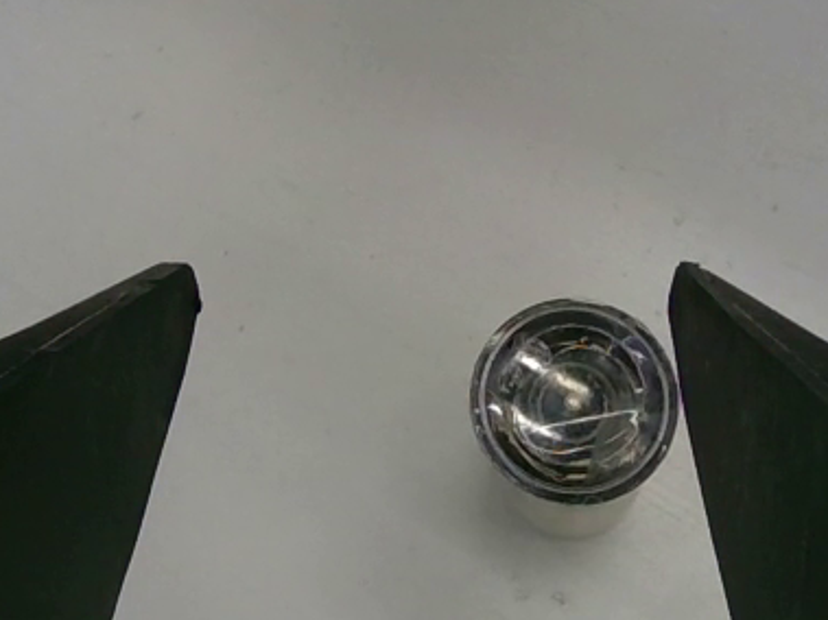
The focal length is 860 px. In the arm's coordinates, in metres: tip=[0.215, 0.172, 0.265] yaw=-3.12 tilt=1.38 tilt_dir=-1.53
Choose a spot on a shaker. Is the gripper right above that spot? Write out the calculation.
Shaker: pixel (573, 409)
Spot straight below the gripper: (487, 438)
Gap right in the image ≈ 0.026 m
Gap up in the image ≈ 0.008 m
Image right, in the arm's axes = (cos(yaw), sin(yaw)) = (cos(-3.12), sin(-3.12)) = (-1.000, -0.022)
Image up, in the arm's axes = (-sin(yaw), cos(yaw)) = (0.022, -1.000)
Move = gap right × image right + gap up × image up = 0.026 × (-1.000, -0.022) + 0.008 × (0.022, -1.000) = (-0.026, -0.009) m
Goal = tip + move = (0.215, 0.172) + (-0.026, -0.009) = (0.189, 0.163) m
Distance to move = √((-0.026)² + (-0.009)²) = 0.028 m
Lined up (within 0.02 m)? 0.028 ≥ 0.02, so no
